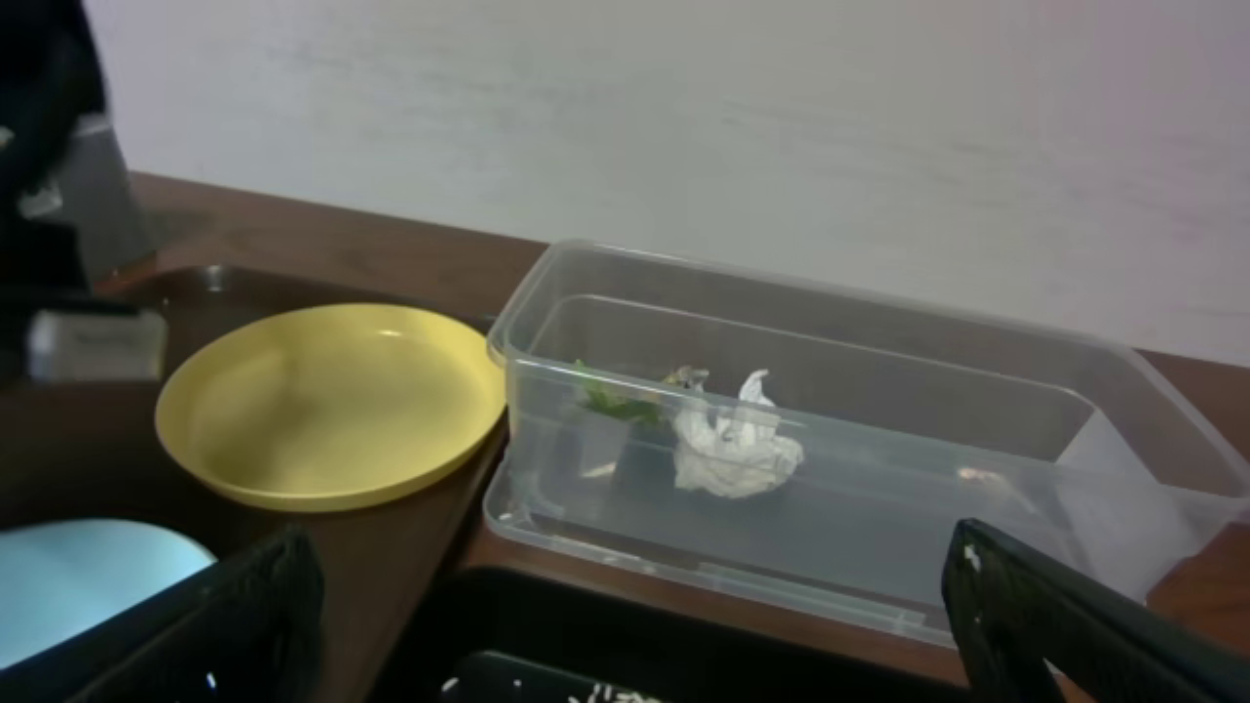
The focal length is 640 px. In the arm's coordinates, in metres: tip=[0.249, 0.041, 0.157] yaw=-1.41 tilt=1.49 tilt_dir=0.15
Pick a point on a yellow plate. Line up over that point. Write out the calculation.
Yellow plate: pixel (336, 403)
Spot straight below the gripper: below the picture
Gap right in the picture ≈ -0.155 m
Gap up in the picture ≈ 0.244 m
Picture right, in the arm's axes = (cos(yaw), sin(yaw)) = (cos(-1.41), sin(-1.41)) = (0.160, -0.987)
Picture up, in the arm's axes = (-sin(yaw), cos(yaw)) = (0.987, 0.160)
Move = gap right * picture right + gap up * picture up = -0.155 * (0.160, -0.987) + 0.244 * (0.987, 0.160) = (0.216, 0.192) m
Goal = tip + move = (0.249, 0.041) + (0.216, 0.192) = (0.465, 0.233) m
Length of the move = sqrt(0.216^2 + 0.192^2) = 0.289 m
Lined up before moving (within 0.02 m)? 0.289 >= 0.02, so no
